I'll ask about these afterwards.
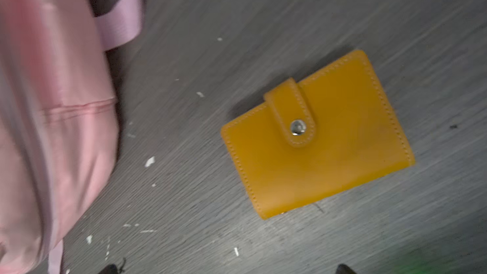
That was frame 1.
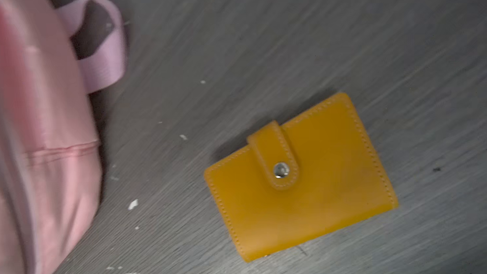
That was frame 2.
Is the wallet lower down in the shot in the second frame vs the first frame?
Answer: yes
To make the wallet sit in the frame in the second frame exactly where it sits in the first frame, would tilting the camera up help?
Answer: no
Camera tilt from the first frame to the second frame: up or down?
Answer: up
